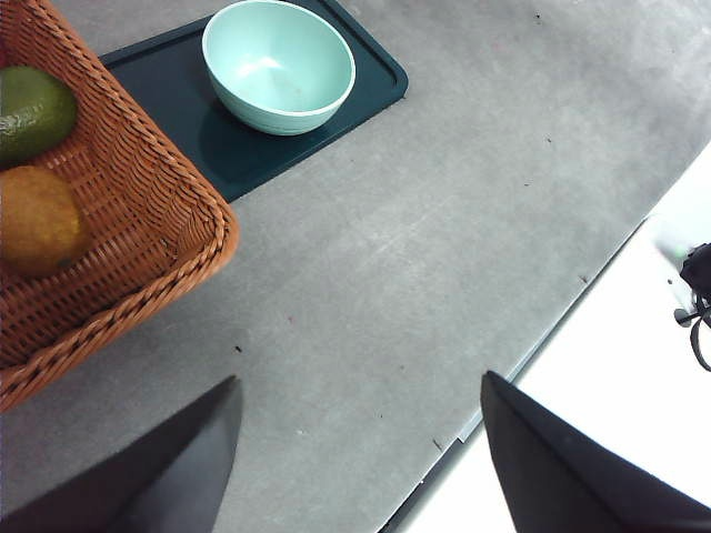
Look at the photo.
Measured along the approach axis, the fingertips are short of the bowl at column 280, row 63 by 38.8 centimetres.
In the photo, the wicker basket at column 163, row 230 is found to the left of the gripper.
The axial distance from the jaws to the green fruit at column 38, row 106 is 23.6 centimetres.
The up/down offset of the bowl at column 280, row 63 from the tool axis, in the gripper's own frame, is 8.3 centimetres up.
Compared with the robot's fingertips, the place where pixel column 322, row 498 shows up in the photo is lower.
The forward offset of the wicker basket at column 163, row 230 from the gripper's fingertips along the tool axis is 23.9 centimetres.
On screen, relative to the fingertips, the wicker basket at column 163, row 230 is higher.
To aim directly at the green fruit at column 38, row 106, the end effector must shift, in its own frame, up.
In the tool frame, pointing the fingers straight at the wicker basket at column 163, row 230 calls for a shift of 14.3 centimetres to the left and 3.0 centimetres down.
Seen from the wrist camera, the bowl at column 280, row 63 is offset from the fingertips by 7.7 centimetres to the left.
